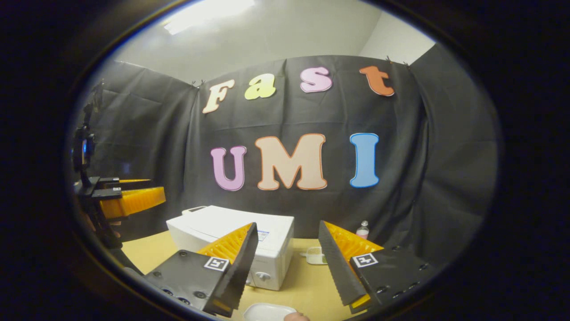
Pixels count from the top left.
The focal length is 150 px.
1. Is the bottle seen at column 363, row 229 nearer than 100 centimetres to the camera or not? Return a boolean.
True
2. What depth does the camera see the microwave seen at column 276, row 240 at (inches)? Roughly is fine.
Approx. 13 inches.
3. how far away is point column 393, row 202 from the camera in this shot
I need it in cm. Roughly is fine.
Approx. 59 centimetres.
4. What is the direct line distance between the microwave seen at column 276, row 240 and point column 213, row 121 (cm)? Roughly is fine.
Approx. 92 centimetres.
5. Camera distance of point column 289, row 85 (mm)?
Approx. 755 millimetres.
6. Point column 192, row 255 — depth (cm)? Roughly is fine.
Approx. 6 centimetres.
